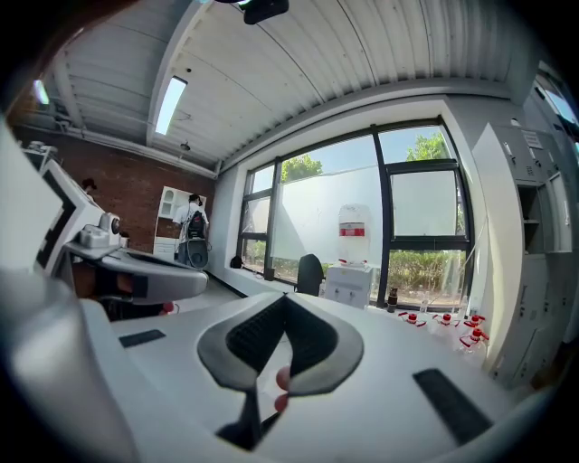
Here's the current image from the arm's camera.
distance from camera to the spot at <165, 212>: 226 cm
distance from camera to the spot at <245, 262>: 268 cm
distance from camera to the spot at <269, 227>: 230 cm
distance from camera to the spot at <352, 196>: 157 cm
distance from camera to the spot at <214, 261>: 285 cm
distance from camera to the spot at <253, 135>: 219 cm
